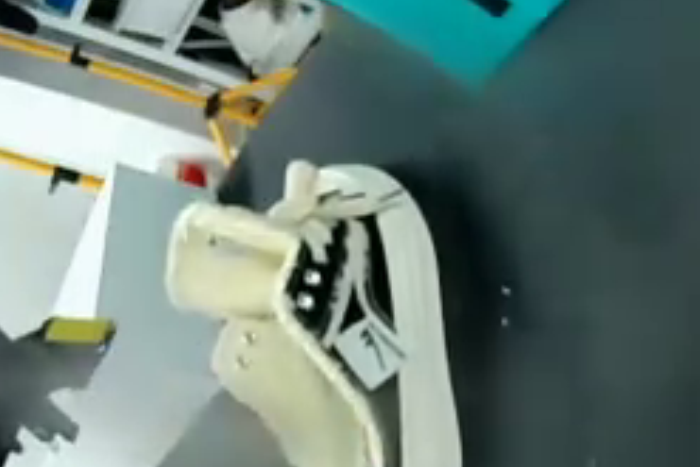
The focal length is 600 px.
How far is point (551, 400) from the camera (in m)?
0.265
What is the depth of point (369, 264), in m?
0.317
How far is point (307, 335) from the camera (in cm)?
29.4
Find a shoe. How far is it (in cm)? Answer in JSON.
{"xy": [318, 290], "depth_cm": 30.5}
